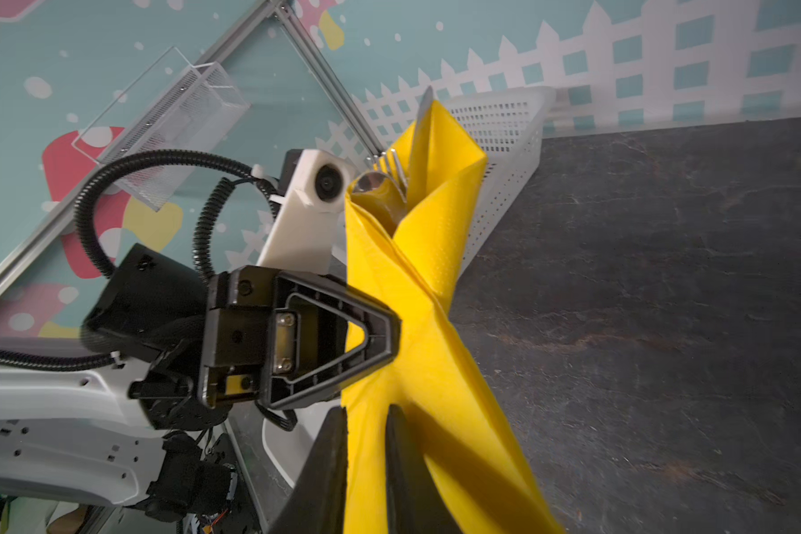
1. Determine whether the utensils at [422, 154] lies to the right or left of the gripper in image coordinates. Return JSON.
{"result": "right"}
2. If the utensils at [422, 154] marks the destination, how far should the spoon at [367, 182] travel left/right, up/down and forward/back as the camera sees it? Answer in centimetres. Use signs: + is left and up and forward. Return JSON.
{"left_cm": -2.4, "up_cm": 1.0, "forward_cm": -0.8}
